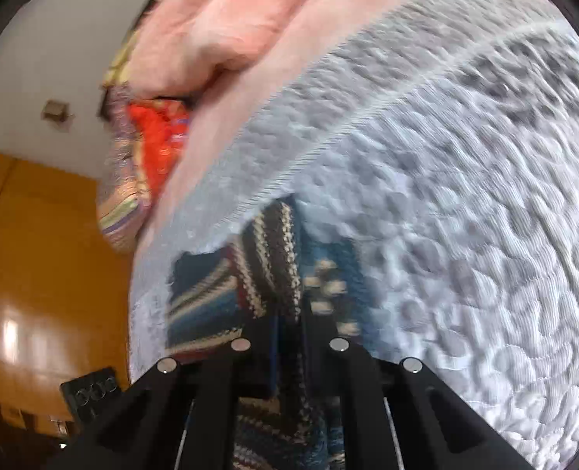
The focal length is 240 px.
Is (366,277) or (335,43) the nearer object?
(366,277)

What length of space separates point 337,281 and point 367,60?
0.23 meters

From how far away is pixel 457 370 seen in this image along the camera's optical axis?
9.3cm

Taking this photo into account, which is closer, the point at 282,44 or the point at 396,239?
the point at 396,239

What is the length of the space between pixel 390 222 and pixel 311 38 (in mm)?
344

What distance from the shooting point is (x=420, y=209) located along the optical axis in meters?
0.14

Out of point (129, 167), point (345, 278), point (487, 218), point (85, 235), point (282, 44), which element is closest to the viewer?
point (487, 218)

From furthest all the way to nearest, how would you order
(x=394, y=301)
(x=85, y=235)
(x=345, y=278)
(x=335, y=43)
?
(x=85, y=235)
(x=335, y=43)
(x=345, y=278)
(x=394, y=301)

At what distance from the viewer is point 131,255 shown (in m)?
1.97

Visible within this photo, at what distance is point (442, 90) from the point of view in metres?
0.13

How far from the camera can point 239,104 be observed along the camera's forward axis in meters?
0.41

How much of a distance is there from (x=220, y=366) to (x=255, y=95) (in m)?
0.42

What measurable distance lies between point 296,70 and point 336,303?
0.32 meters

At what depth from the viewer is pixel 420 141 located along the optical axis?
0.469 feet

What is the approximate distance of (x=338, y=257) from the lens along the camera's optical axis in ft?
0.56

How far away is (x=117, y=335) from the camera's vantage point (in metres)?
1.55

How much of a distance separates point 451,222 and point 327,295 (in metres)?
0.09

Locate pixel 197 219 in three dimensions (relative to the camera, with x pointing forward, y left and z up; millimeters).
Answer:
(423, 172, 30)

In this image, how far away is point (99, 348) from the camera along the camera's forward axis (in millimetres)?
1372

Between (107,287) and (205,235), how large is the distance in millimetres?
2048

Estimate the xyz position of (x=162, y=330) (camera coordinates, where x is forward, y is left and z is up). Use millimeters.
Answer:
(469, 298, -222)

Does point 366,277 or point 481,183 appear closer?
point 481,183

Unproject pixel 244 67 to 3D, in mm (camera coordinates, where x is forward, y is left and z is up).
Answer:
(453, 105, 395)
